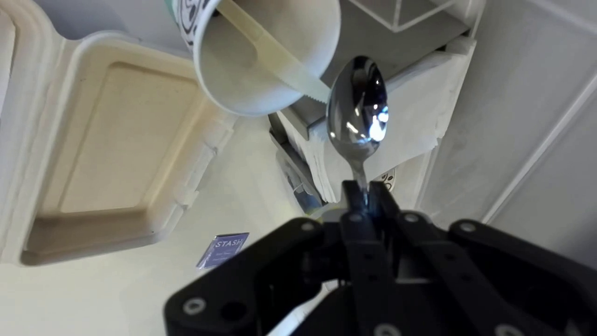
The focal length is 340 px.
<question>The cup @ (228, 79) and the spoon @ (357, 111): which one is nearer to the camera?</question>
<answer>spoon</answer>
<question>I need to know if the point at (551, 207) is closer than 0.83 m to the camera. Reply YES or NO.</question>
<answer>YES.</answer>
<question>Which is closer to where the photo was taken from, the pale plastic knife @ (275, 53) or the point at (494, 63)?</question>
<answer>pale plastic knife @ (275, 53)</answer>
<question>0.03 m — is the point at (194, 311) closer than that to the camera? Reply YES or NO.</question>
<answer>NO.</answer>
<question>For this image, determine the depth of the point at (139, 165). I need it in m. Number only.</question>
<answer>0.342</answer>
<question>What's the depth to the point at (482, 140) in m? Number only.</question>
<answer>0.384</answer>
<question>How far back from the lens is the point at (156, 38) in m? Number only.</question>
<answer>0.260</answer>
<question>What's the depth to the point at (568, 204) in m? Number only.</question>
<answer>0.335</answer>
